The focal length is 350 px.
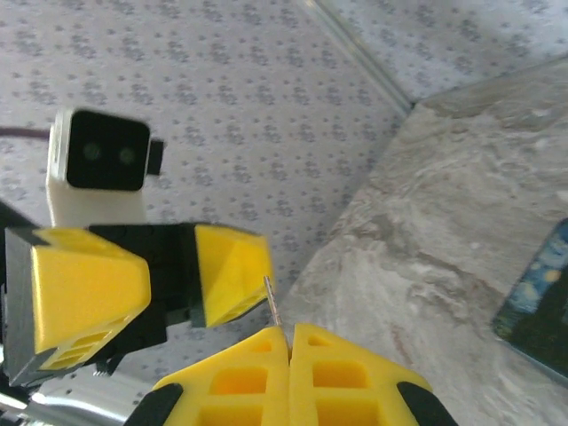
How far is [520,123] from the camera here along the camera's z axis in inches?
20.73

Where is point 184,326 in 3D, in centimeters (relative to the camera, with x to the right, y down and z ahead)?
(-22.5, 25.1, 77.0)

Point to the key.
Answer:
[273,307]

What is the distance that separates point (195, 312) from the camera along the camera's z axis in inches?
7.88

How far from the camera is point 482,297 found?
403 mm

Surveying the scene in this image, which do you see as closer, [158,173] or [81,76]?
[158,173]

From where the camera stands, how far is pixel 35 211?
0.656m

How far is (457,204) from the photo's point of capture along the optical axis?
1.729ft

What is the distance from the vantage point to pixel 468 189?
52.8 cm

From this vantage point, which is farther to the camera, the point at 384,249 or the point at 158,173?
the point at 384,249

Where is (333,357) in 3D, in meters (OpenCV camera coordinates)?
(0.010, 0.030, 0.073)

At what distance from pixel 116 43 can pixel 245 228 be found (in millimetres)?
458

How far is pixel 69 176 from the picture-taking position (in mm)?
177

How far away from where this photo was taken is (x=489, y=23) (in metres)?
0.595

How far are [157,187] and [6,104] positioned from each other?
0.296 meters

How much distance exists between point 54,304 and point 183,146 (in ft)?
2.182

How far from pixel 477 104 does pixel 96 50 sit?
73.5 centimetres

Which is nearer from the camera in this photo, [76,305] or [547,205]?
[76,305]
